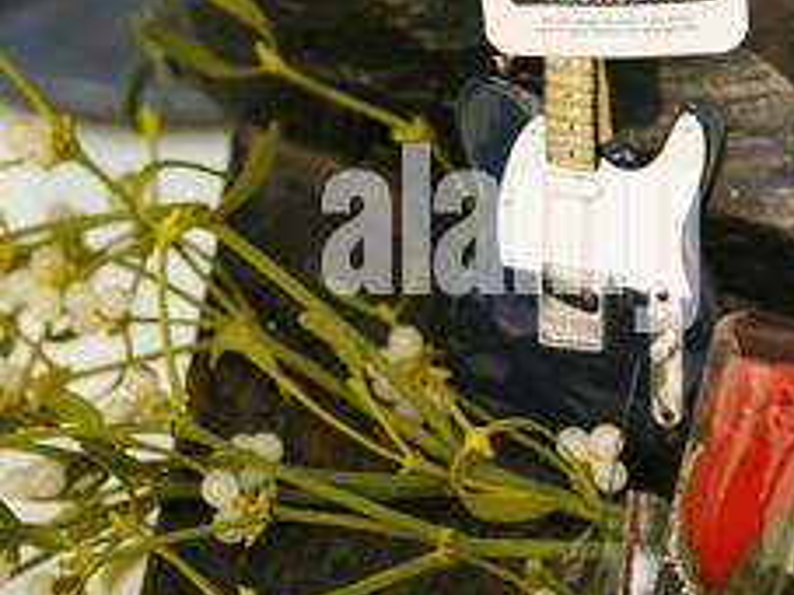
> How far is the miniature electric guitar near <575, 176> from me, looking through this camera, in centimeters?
69.1 cm
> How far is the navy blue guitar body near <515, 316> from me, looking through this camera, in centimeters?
71.2 cm
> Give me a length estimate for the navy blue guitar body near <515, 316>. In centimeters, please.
11.6 cm
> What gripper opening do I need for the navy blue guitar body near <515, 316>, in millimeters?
72 mm
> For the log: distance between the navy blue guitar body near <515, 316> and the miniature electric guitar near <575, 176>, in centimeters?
4.5 cm
